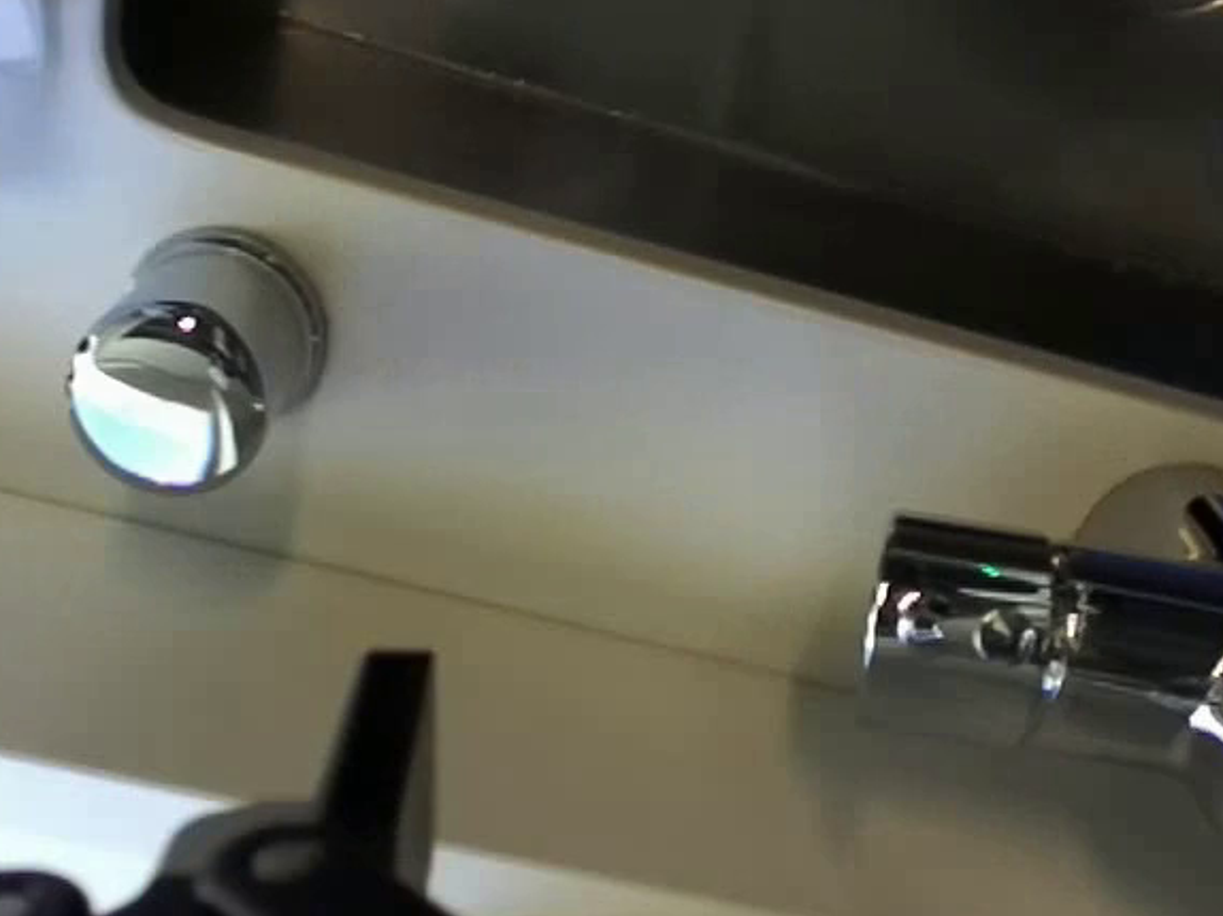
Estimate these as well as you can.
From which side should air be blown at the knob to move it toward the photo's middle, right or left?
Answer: left
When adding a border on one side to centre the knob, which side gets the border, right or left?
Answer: left
